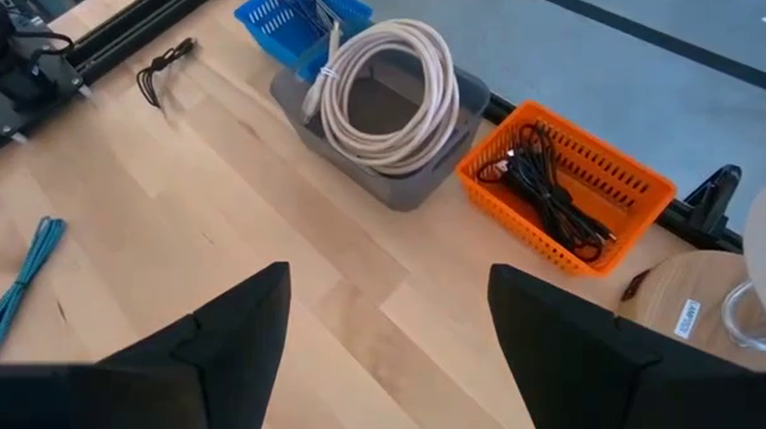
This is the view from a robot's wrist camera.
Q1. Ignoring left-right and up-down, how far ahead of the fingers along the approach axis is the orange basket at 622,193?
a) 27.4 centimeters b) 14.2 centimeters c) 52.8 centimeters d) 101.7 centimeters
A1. a) 27.4 centimeters

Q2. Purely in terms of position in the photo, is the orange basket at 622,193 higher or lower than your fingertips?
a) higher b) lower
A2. a) higher

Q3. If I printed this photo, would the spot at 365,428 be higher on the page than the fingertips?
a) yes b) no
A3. b) no

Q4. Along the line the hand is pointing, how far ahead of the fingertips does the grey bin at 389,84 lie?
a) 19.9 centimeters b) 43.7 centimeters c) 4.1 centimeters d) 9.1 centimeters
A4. b) 43.7 centimeters

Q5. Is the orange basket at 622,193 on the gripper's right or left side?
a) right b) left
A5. a) right

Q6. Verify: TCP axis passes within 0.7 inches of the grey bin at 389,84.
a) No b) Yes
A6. a) No

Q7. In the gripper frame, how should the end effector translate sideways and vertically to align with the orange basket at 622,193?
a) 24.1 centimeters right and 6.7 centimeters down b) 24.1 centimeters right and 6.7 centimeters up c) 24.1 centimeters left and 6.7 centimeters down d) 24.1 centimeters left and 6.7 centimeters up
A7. a) 24.1 centimeters right and 6.7 centimeters down

